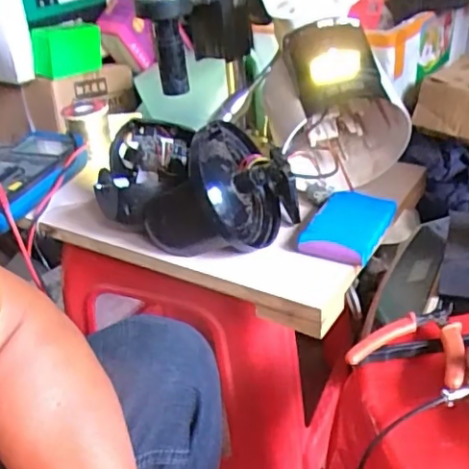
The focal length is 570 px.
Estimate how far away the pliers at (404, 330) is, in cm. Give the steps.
Edges: (346, 354), (464, 381)
True size across the line of sight ≈ 9.9 cm
Size in pixels = √((464 - 346)² + (381 - 354)²) = 121 px
Distance from the camera = focal length · true size / size in pixels = 570 · 9.9 / 121 = 46.6 cm
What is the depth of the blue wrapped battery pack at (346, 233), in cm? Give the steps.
Edges: (296, 248), (396, 202)
True size across the line of sight ≈ 11.1 cm
Size in pixels = √((396 - 296)² + (248 - 202)²) = 110 px
Distance from the camera = focal length · true size / size in pixels = 570 · 11.1 / 110 = 57.5 cm
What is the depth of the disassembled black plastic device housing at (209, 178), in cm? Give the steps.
Edges: (94, 187), (296, 193)
True size across the line of sight ≈ 21.4 cm
Size in pixels = √((296 - 94)² + (193 - 187)²) = 202 px
Distance from the camera = focal length · true size / size in pixels = 570 · 21.4 / 202 = 60.4 cm
